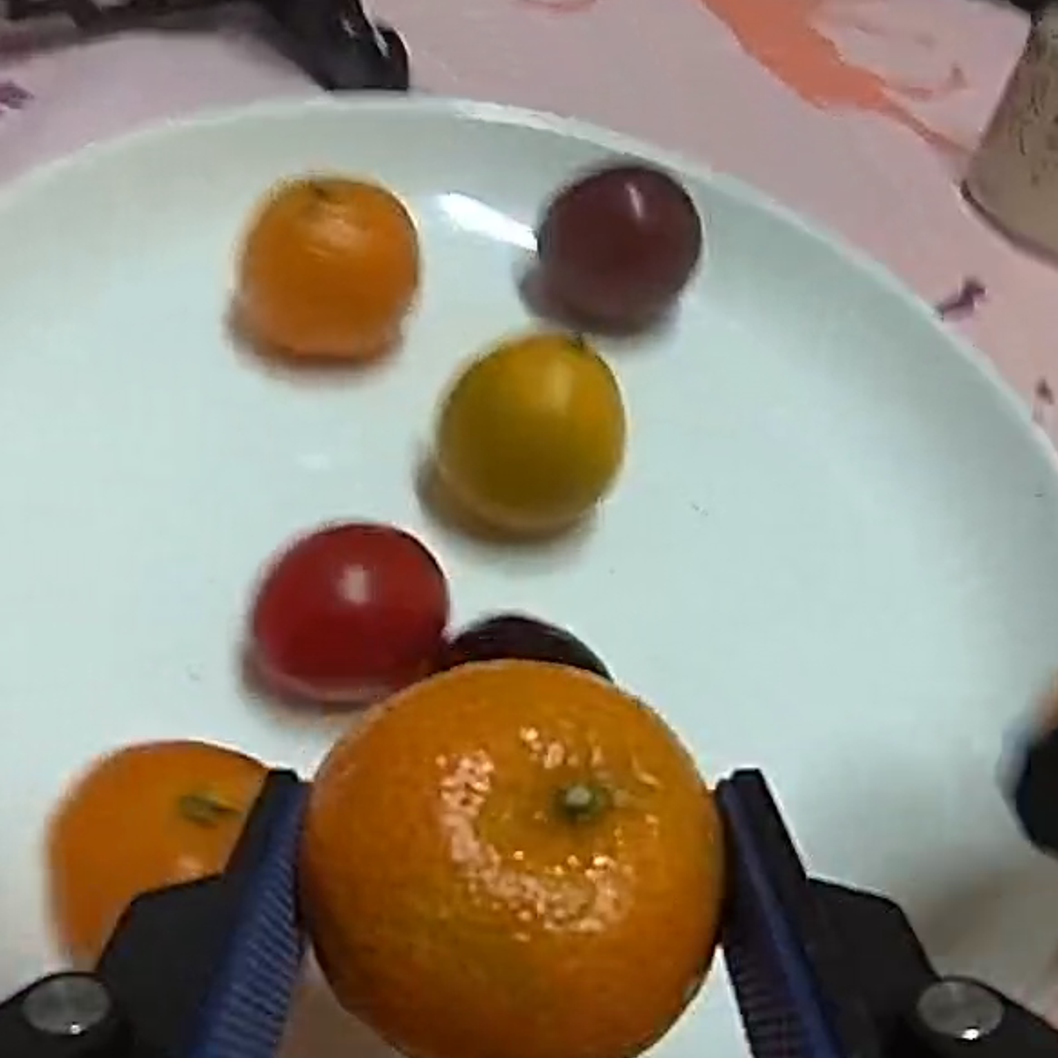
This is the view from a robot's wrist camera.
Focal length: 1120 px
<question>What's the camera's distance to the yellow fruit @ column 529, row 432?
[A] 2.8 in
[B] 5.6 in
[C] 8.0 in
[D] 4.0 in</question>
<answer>[C] 8.0 in</answer>
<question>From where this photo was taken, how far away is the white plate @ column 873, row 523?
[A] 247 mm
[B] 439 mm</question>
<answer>[A] 247 mm</answer>
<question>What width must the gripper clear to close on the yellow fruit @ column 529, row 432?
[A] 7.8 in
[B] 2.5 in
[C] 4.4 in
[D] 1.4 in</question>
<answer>[D] 1.4 in</answer>
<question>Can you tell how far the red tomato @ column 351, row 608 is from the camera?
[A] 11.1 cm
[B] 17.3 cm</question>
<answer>[B] 17.3 cm</answer>
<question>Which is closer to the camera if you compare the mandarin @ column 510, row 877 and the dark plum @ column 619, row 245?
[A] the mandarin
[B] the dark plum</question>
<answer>[A] the mandarin</answer>
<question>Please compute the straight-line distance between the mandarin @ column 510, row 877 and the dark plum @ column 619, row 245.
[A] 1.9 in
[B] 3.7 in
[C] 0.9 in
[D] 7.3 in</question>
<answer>[D] 7.3 in</answer>
